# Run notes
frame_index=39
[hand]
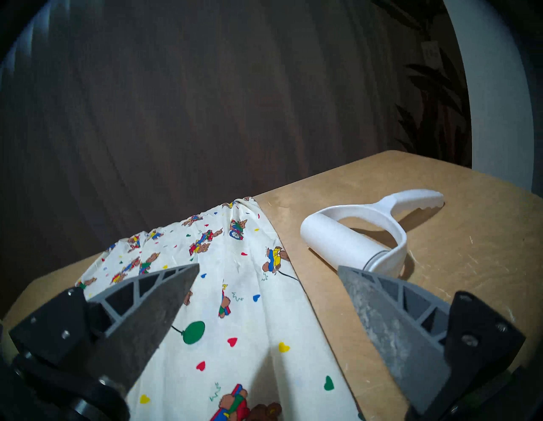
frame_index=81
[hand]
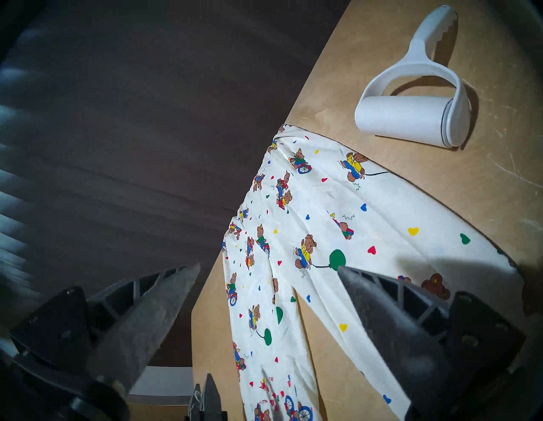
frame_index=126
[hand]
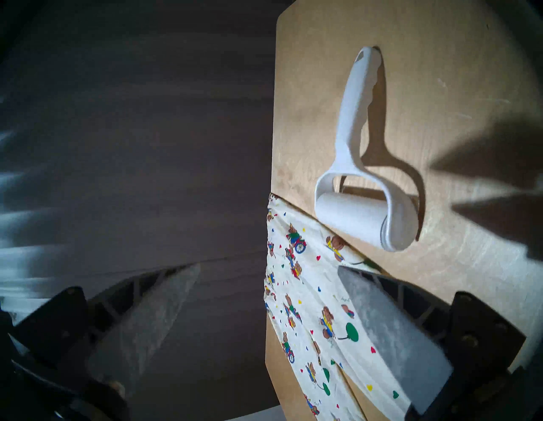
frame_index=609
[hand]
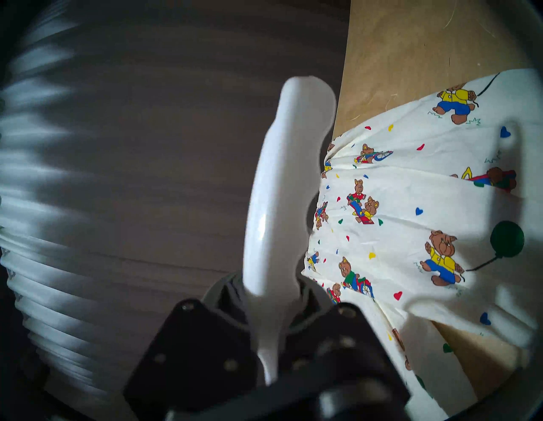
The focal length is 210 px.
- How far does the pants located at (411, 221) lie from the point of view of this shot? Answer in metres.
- 0.191 meters
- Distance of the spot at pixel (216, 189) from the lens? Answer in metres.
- 1.032 meters
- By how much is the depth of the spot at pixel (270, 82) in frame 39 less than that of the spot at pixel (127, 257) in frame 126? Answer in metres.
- 0.163 meters
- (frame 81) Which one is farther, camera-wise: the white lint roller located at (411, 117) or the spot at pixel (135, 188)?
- The spot at pixel (135, 188)
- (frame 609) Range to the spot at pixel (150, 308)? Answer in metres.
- 1.116 meters
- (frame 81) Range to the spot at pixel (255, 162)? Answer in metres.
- 1.199 meters
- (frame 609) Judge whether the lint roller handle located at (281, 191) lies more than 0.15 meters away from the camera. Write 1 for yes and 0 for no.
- 0
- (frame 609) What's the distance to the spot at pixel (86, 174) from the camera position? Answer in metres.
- 0.952 meters
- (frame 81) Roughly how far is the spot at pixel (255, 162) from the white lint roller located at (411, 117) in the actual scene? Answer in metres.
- 1.071 meters
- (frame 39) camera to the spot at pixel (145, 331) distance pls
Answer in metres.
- 0.066 meters
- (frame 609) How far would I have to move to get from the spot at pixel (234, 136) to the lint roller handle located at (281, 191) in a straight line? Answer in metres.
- 0.974 meters
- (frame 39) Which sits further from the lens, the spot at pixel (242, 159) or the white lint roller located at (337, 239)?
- The spot at pixel (242, 159)
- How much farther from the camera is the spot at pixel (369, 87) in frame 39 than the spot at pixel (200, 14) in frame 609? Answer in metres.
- 0.175 meters
